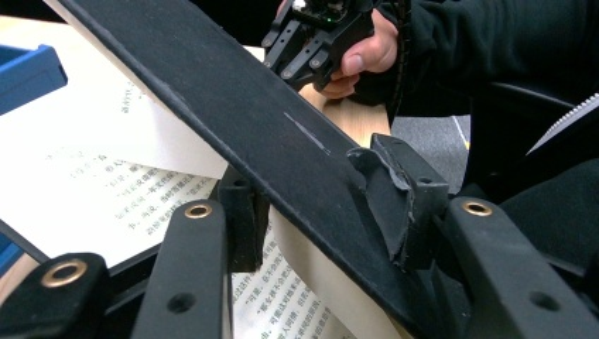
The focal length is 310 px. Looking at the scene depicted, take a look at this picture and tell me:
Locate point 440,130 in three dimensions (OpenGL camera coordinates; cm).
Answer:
(68.9, 19.2, -150.0)

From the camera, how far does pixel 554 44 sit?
12.89 inches

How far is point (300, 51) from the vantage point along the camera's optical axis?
25.8 centimetres

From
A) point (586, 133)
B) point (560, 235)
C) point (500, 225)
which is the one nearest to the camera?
point (500, 225)

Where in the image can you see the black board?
(283, 141)

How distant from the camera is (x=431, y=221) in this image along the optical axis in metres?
0.077

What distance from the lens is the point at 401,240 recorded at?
80 mm

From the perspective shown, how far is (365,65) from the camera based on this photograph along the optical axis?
251mm

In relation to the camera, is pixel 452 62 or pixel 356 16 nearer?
pixel 356 16

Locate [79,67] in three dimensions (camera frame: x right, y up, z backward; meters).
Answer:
(-0.264, 0.123, -0.365)

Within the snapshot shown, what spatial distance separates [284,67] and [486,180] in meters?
0.335

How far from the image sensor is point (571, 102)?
33.2cm

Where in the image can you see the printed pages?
(106, 191)

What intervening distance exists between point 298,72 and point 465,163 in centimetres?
132.3

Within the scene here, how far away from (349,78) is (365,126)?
0.191ft

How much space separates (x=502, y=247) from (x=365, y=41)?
0.218m

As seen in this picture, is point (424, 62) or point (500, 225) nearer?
point (500, 225)

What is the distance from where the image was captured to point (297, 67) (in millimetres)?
229

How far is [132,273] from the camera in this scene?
67mm
